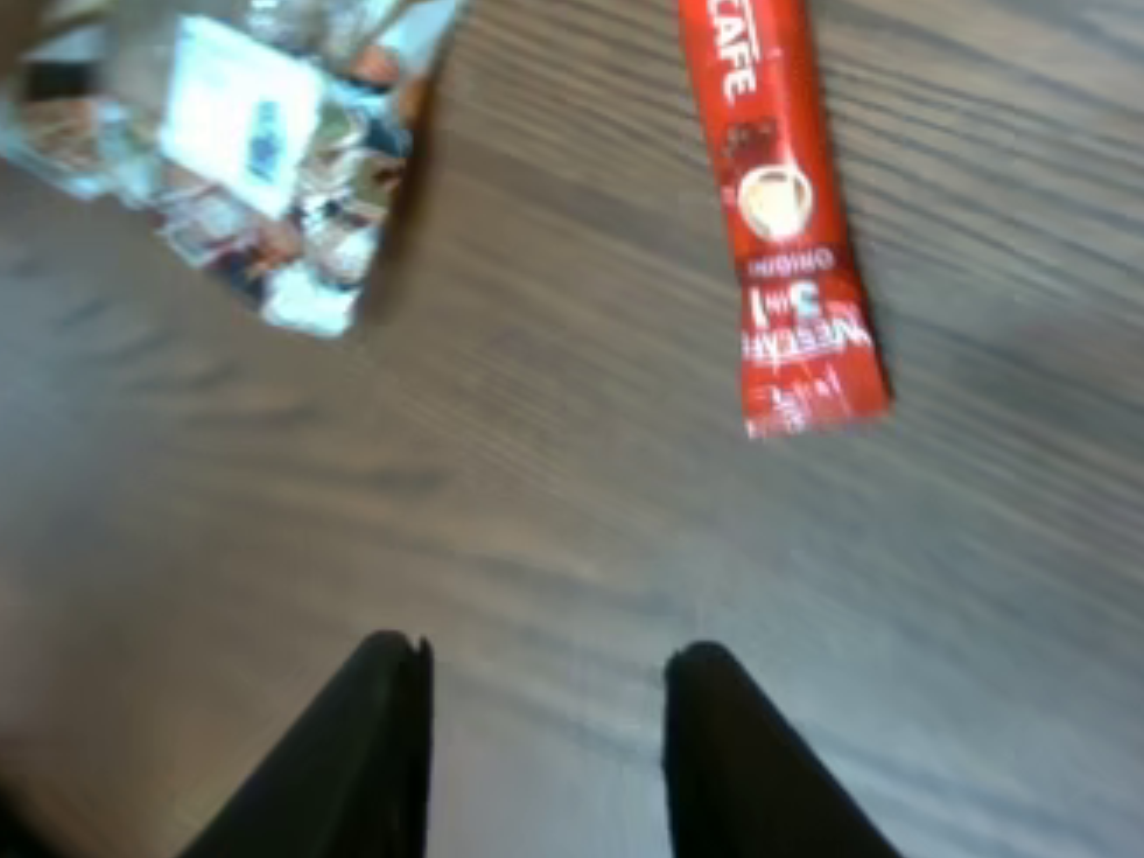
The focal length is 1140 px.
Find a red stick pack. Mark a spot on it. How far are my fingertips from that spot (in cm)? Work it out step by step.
Where the fingertips would meet: at (554, 696), depth ≈ 9.5 cm
Red stick pack: at (750, 50), depth ≈ 25.7 cm
Ahead = object depth − fingertip depth = 25.7 − 9.5 = 16.2 cm
Right of the fingertips ≈ 4.4 cm
Down from the fingertips ≈ -8.6 cm
Straight-line distance = √(ahead² + right² + down²) = √(16.2² + 4.4² + (-8.6)²) = 18.9 cm
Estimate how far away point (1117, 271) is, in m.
0.234
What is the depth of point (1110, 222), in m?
0.234
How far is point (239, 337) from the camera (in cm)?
35.4
